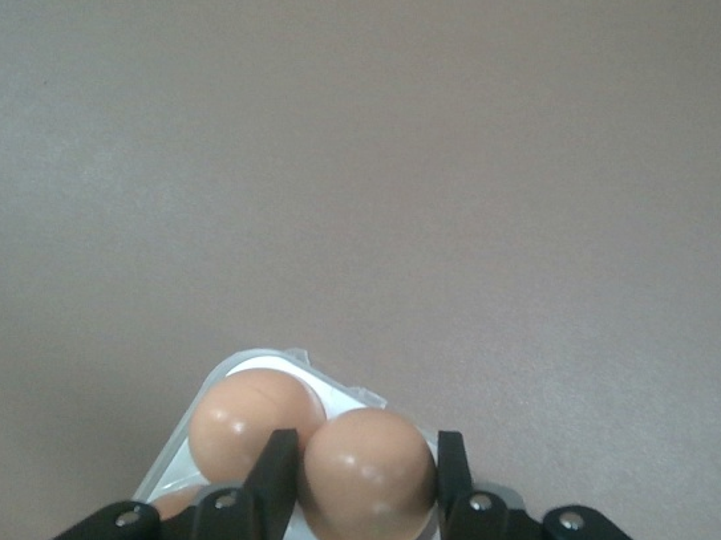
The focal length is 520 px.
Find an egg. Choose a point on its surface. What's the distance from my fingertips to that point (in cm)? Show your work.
Where the fingertips would meet: pixel (370, 465), depth ≈ 16.4 cm
Egg: pixel (251, 402), depth ≈ 15.8 cm
Ahead = object depth − fingertip depth = 15.8 − 16.4 = -0.6 cm
Right of the fingertips ≈ -3.6 cm
Down from the fingertips ≈ -2.1 cm
Total distance = √(ahead² + right² + down²) = √((-0.6)² + (-3.6)² + (-2.1)²) = 4.2 cm
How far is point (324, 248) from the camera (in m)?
0.24
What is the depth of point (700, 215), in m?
0.23
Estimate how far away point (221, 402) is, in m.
0.16
